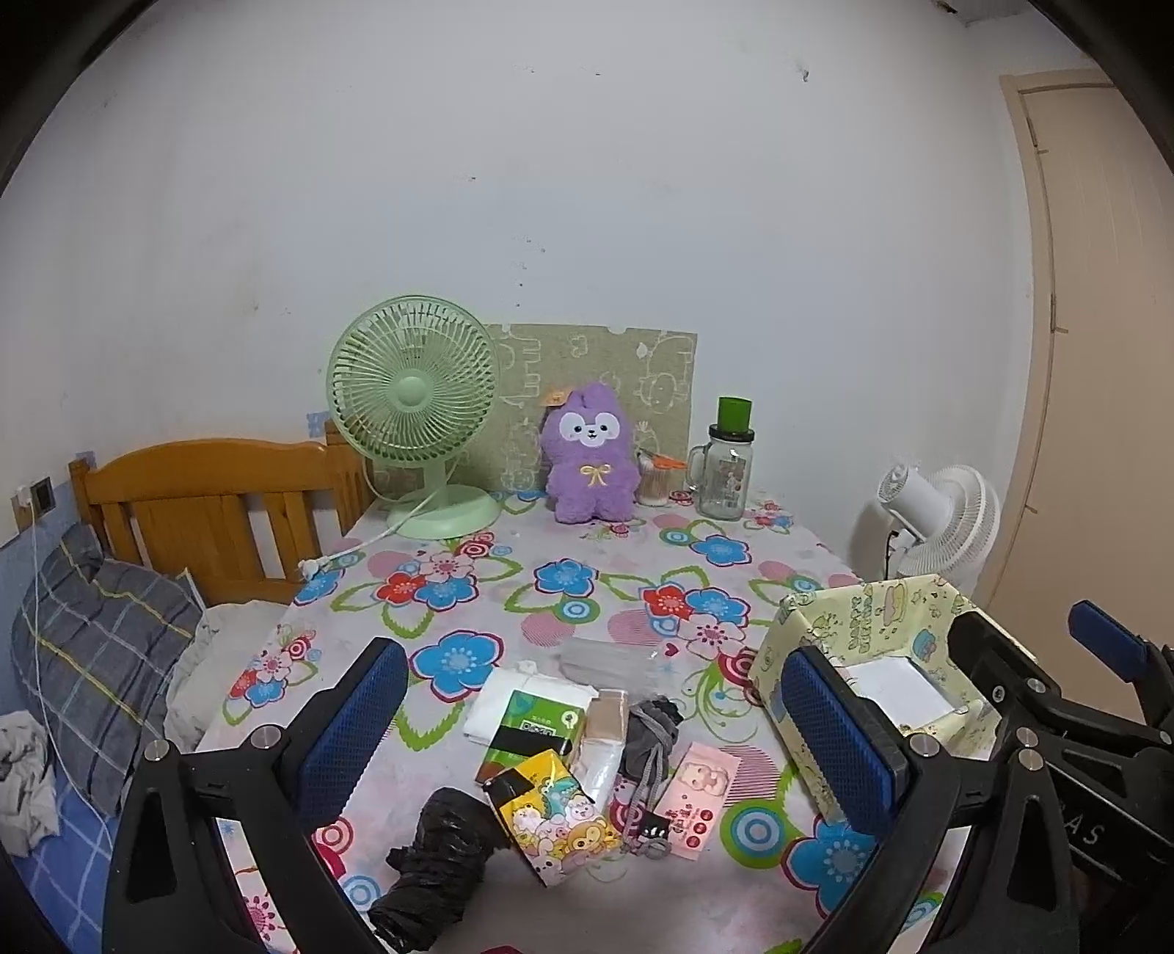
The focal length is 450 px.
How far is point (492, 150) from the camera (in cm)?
55.1
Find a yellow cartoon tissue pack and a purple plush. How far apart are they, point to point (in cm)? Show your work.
Yellow cartoon tissue pack: pixel (560, 833), depth ≈ 20.0 cm
Purple plush: pixel (585, 439), depth ≈ 66.2 cm
Difference in the image plane ≈ 28.2 cm
Depth difference = 66.2 − 20.0 = 46.2 cm
Straight-line distance = √(difference in the image plane² + depth difference²) = √(28.2² + 46.2²) = 54.1 cm
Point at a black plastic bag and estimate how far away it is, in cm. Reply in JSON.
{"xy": [458, 833], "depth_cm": 19.8}
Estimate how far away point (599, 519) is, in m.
0.680
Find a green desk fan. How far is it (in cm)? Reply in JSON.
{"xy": [413, 365], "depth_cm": 47.4}
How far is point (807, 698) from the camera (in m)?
0.088
